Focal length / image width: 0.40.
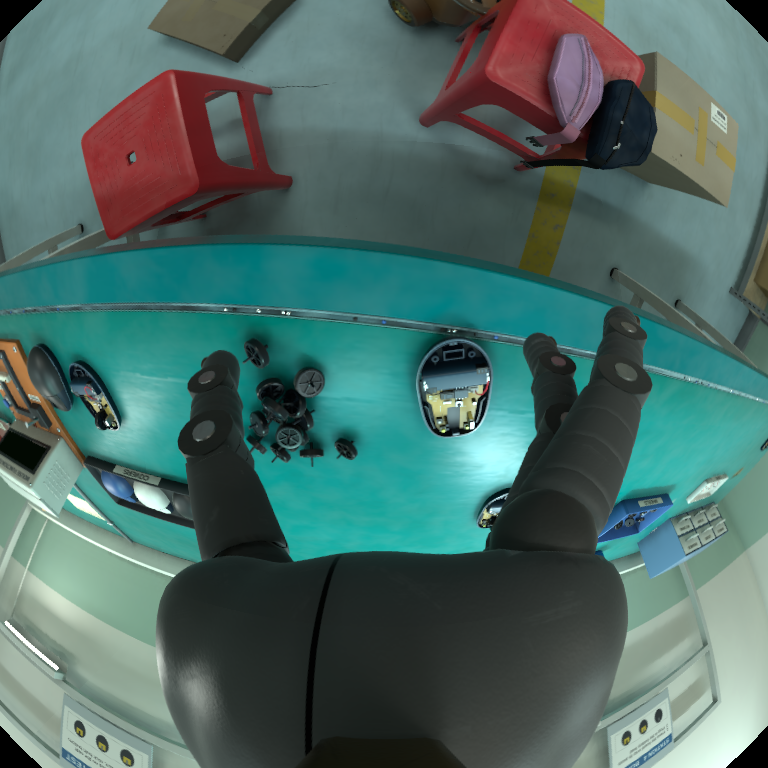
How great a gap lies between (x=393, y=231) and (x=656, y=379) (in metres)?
0.847

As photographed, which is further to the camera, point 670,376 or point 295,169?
point 295,169

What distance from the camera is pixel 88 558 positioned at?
581 mm

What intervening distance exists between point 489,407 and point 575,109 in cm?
50.6

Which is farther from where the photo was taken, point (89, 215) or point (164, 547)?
point (89, 215)

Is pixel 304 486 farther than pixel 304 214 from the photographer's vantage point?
No

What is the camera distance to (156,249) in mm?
175

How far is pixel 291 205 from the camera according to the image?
32.76 inches

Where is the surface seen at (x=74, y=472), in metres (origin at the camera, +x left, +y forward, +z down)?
(0.544, 0.333, 0.156)

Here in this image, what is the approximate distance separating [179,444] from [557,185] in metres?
1.150

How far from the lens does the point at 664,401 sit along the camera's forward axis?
28.0 centimetres

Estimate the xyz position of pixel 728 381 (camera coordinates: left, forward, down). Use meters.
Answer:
(-0.526, 0.260, -0.004)

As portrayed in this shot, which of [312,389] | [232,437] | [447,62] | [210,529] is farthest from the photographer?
[447,62]

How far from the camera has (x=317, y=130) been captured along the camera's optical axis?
2.241 ft

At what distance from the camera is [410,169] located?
0.770m

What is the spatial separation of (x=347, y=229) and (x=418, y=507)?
0.839 m

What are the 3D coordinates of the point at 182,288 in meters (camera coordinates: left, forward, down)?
(0.157, 0.198, -0.074)

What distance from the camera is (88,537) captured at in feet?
1.908

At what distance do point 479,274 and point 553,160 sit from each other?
56.5cm

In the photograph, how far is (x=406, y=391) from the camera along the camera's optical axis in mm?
264

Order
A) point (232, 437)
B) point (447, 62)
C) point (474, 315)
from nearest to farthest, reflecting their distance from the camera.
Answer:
point (232, 437)
point (474, 315)
point (447, 62)

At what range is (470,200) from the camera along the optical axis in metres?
0.826

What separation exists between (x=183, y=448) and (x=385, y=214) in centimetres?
95.5
